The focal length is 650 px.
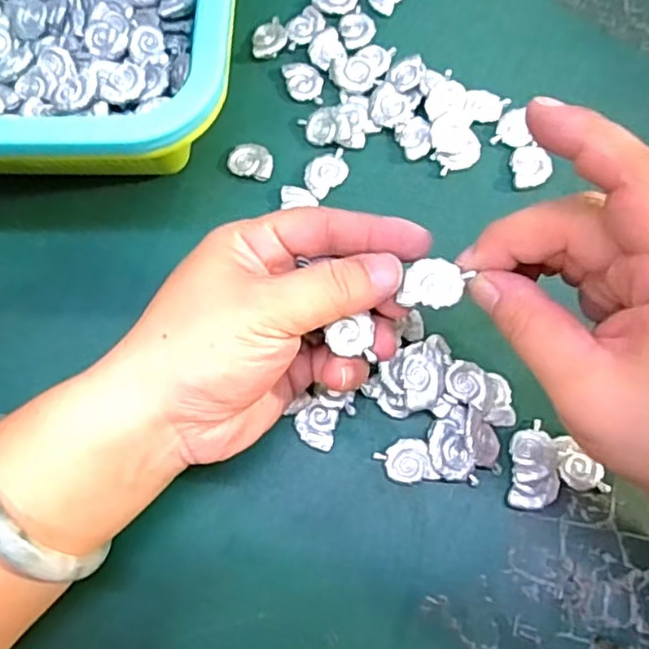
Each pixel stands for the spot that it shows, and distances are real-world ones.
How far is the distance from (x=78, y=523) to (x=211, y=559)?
70 mm

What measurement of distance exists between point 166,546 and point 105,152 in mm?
162

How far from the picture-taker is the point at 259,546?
10.76 inches

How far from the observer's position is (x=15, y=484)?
211 mm

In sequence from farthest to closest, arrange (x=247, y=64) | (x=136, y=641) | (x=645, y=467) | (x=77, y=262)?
(x=247, y=64) > (x=77, y=262) > (x=136, y=641) > (x=645, y=467)

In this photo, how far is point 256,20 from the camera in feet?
1.14

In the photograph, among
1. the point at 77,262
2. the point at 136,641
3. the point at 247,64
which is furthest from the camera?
the point at 247,64

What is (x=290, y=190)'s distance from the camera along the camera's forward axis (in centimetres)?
31.4

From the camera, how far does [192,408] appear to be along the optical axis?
0.21 metres

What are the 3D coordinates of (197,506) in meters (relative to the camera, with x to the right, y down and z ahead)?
(-0.054, 0.077, 0.277)

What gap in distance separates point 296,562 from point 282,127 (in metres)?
0.21

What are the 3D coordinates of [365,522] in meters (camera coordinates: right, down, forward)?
(0.017, 0.082, 0.276)

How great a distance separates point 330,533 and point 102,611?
0.318 feet

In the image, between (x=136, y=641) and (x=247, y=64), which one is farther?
(x=247, y=64)

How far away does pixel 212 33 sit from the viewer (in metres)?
0.25

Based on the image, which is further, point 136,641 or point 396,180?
point 396,180

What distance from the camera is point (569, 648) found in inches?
10.43

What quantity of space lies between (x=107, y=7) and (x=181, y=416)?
9.00 inches

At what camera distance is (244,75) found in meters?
0.34

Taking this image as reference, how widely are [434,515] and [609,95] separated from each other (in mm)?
229

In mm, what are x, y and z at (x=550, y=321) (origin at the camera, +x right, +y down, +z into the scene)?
(74, -1, 217)

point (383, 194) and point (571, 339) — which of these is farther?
point (383, 194)

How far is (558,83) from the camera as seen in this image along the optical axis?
13.34 inches
